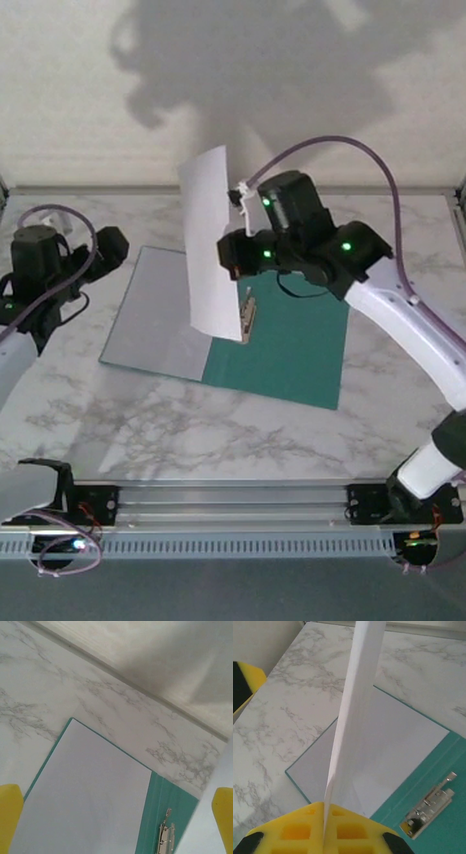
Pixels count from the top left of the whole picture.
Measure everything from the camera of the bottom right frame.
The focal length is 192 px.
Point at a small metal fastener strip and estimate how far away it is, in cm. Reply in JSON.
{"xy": [430, 806], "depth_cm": 33.1}
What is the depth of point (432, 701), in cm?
40.3
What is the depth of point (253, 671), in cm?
21.5
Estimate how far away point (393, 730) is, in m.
0.413
